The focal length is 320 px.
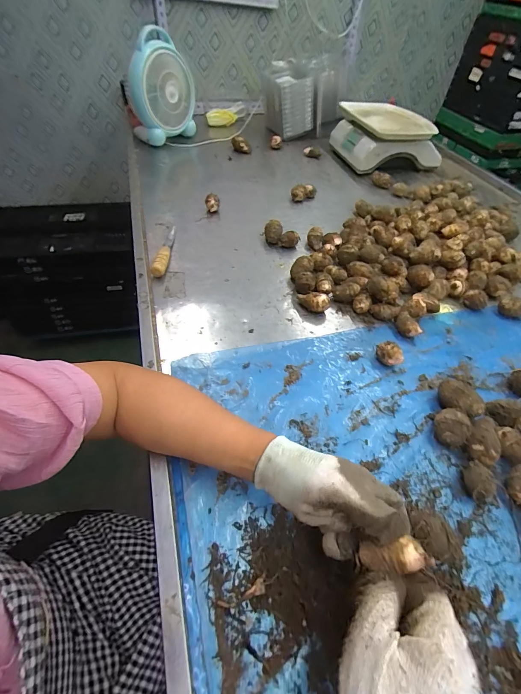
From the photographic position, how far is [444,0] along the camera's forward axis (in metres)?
1.189

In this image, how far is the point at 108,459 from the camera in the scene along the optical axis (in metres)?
1.046

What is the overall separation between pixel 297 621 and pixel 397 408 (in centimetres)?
28.3

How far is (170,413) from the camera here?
0.330 m

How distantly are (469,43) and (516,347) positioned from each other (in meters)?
1.522

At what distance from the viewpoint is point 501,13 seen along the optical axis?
1154 mm

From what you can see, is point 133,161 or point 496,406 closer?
point 496,406

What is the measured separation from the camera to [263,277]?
63.9 centimetres

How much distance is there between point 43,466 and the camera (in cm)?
27.9

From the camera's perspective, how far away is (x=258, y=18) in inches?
43.35

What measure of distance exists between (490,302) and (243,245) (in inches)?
20.34

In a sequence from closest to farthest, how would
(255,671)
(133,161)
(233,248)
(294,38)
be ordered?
(255,671), (233,248), (133,161), (294,38)

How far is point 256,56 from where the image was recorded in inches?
45.85

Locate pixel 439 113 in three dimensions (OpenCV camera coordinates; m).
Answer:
(0.852, -1.117, 1.518)

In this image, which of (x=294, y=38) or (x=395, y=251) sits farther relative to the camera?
(x=294, y=38)

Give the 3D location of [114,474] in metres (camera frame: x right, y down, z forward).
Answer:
(-0.474, 0.414, 1.032)

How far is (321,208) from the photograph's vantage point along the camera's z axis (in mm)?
836

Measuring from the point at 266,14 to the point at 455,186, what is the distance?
88.6 centimetres

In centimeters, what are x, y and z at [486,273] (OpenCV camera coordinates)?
(46.0, -15.0, 64.8)

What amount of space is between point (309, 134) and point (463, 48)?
0.873m

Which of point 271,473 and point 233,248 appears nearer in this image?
point 271,473

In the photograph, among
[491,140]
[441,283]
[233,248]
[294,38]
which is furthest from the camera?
[491,140]

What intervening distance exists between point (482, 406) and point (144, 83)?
3.810 feet
